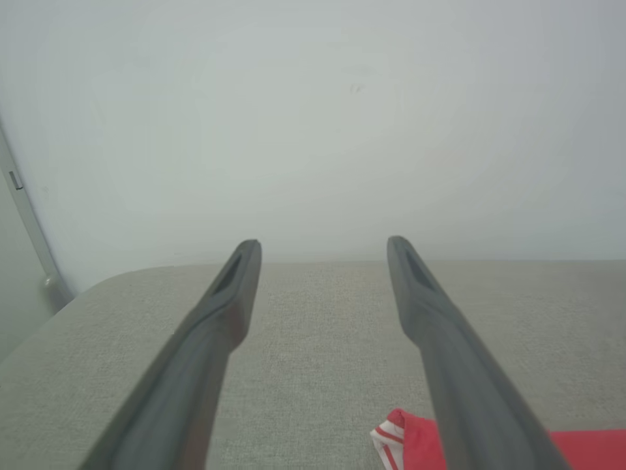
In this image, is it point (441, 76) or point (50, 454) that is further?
point (441, 76)

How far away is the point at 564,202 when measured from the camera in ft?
2.000

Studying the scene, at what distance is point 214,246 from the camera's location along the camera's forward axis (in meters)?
0.695

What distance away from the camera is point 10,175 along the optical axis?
629 mm

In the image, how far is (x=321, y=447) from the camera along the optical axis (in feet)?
0.781

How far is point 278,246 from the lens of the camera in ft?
2.244

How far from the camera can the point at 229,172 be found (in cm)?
62.2

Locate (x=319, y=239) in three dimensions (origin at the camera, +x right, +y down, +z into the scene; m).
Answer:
(0.016, 0.009, 0.672)

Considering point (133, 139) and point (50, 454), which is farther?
point (133, 139)

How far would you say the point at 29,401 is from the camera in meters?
0.299

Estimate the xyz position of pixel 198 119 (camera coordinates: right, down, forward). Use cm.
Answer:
(-20.4, -20.8, 58.3)

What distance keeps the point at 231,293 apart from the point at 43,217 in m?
0.813

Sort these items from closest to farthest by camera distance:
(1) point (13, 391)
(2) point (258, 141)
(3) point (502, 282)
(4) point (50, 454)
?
1. (4) point (50, 454)
2. (1) point (13, 391)
3. (3) point (502, 282)
4. (2) point (258, 141)

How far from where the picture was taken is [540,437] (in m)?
0.049

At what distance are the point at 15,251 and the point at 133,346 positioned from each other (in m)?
0.500

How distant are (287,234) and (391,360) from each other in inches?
16.00

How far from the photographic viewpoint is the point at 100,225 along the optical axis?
0.691 metres

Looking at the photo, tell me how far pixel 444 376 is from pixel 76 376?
1.232 ft

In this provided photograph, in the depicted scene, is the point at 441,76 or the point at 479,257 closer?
the point at 441,76

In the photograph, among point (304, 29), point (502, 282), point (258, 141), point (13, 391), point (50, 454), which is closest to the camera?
point (50, 454)

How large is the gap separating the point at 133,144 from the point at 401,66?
504 millimetres

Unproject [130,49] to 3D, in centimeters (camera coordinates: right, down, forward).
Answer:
(-30.6, -31.0, 54.0)

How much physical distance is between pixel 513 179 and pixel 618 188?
9.26 inches
